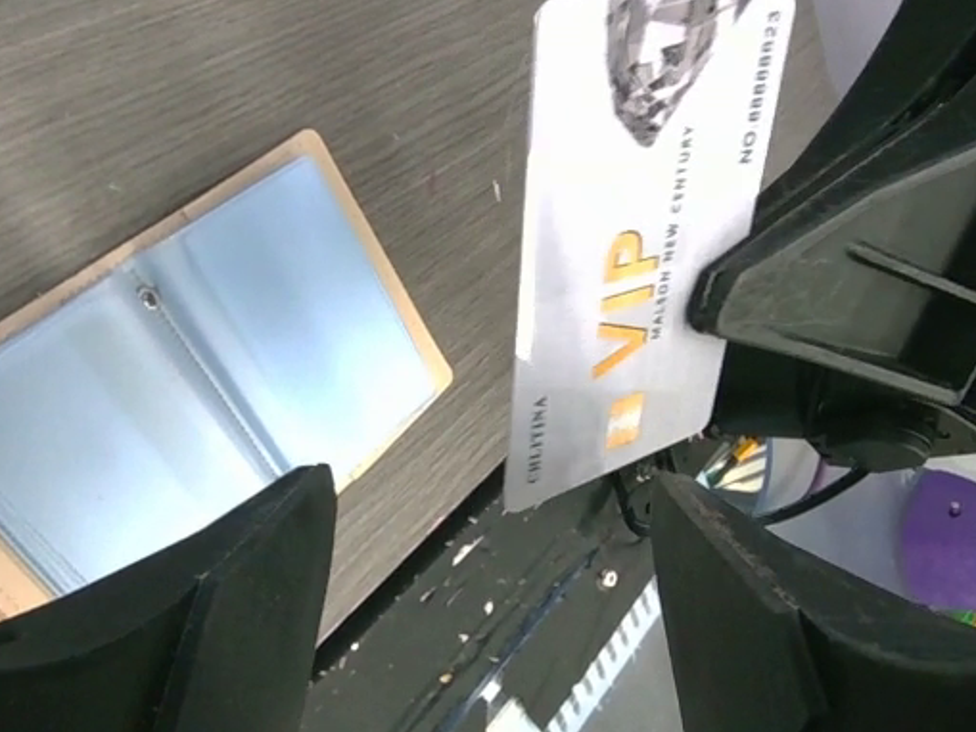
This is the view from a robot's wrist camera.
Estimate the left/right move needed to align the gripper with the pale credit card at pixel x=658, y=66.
2.6cm right
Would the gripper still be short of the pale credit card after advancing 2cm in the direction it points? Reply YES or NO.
YES
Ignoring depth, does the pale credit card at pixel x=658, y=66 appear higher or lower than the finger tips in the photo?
higher
